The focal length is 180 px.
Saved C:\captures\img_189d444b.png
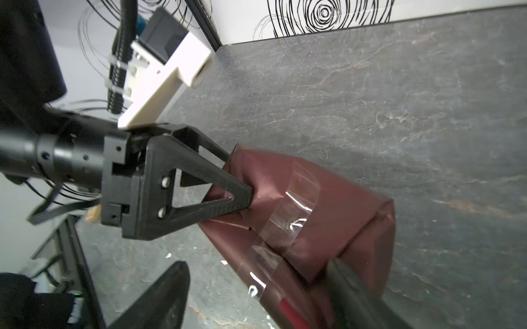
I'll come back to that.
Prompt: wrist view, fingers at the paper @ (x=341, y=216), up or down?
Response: Up.

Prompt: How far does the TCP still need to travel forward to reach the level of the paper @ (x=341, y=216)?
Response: About 2.1 cm.

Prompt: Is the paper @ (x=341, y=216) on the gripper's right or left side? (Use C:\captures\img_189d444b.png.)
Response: Right.

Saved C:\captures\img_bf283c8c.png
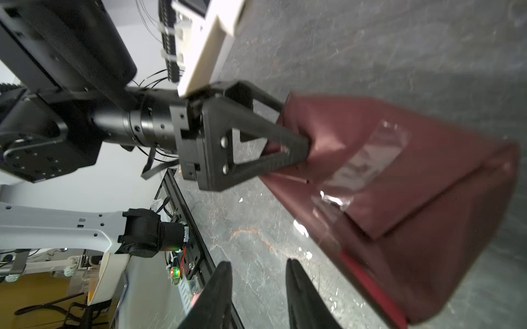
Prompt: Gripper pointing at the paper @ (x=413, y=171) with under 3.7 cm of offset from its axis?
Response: No.

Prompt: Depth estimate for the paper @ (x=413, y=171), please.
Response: About 9.0 cm.

